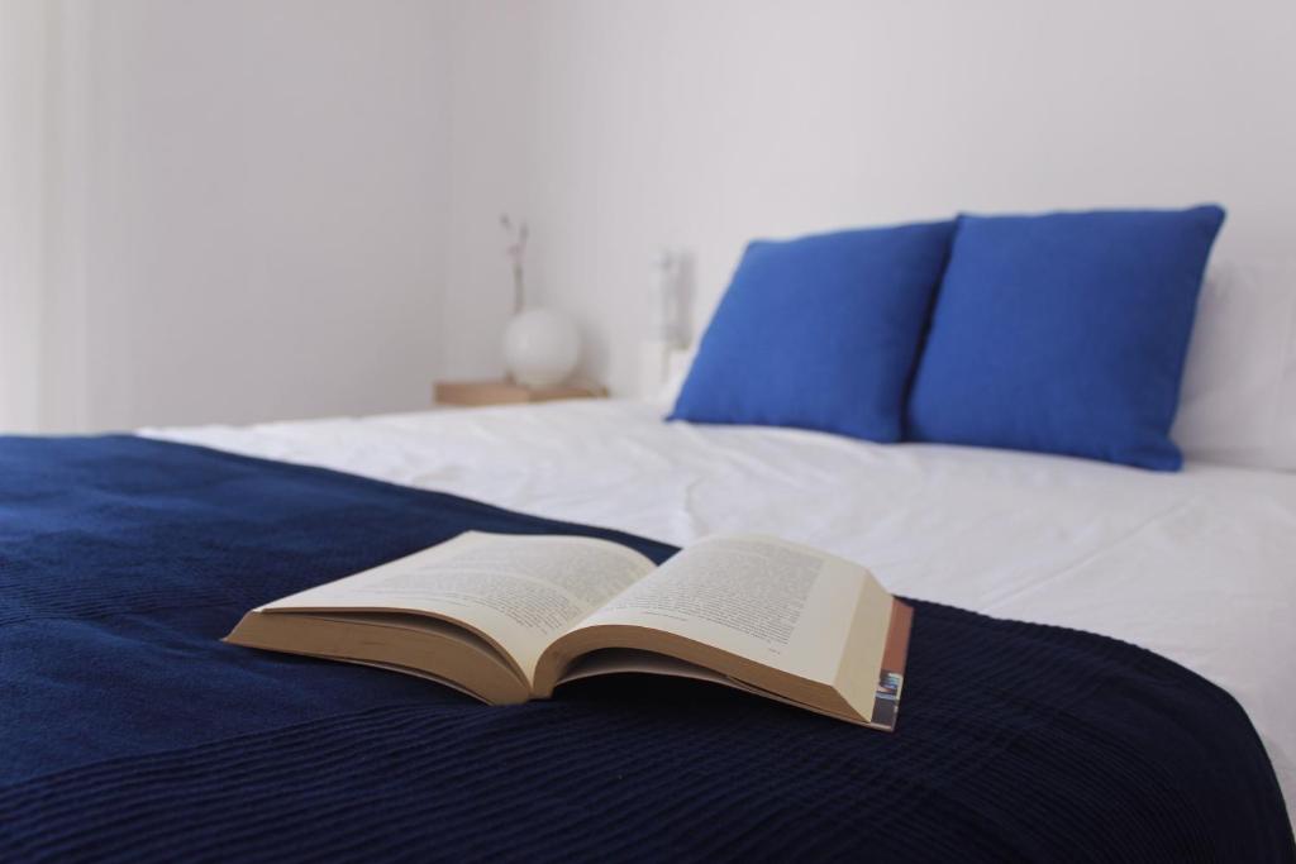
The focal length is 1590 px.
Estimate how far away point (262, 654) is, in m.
0.602
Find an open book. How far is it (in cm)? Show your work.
Position in the image: (609, 619)
Endpoints: (247, 614), (905, 630)
Apparent size = √((905 - 247)² + (630 - 614)²) = 658 px
True size ≈ 24.6 cm
Distance from the camera = focal length × true size / apparent size = 1590 × 24.6 / 658 = 59.4 cm
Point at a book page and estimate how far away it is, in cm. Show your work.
Position in the image: (491, 586)
Endpoints: (262, 609), (651, 571)
Apparent size = √((651 - 262)² + (609 - 571)²) = 391 px
True size ≈ 15.2 cm
Distance from the camera = focal length × true size / apparent size = 1590 × 15.2 / 391 = 61.8 cm
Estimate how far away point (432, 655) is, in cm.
58.7
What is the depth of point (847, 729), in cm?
56.5
